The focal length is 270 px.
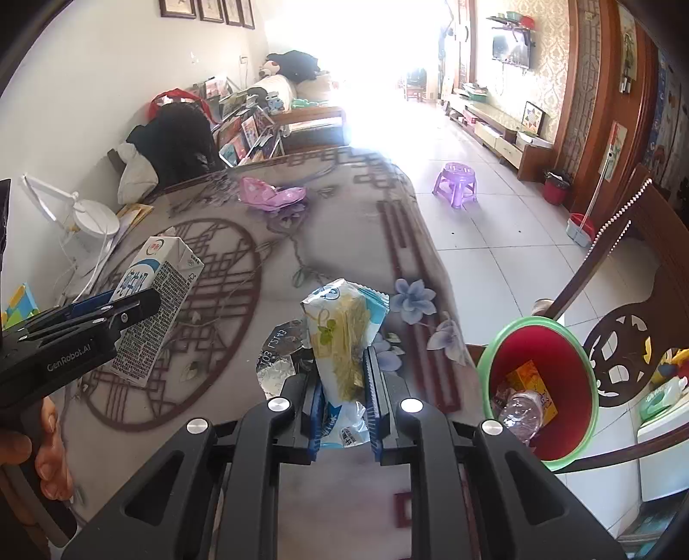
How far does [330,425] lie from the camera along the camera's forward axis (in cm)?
10.3

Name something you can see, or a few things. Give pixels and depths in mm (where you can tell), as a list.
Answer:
- wooden chair (664,305)
- purple stool (459,183): 1532 mm

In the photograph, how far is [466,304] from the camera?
1.15 meters

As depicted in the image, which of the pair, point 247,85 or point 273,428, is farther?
point 247,85

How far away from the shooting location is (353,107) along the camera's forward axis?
3.17 metres

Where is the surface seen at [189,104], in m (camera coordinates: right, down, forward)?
(-0.554, -0.663, 0.648)

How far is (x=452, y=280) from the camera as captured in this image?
4.081 feet

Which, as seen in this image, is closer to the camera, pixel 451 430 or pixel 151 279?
pixel 451 430

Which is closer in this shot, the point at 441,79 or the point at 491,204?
the point at 491,204

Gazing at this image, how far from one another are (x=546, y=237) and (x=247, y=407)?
191.9 centimetres

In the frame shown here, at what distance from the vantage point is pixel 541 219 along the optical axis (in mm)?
1496

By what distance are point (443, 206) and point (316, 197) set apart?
140.5 cm

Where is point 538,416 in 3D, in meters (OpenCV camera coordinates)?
(0.250, 0.162, 0.245)

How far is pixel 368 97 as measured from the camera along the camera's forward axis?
11.535 ft

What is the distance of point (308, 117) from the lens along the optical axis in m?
1.65

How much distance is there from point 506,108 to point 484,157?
0.89 metres

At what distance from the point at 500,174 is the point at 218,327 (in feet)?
8.10

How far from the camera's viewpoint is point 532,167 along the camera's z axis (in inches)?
67.92
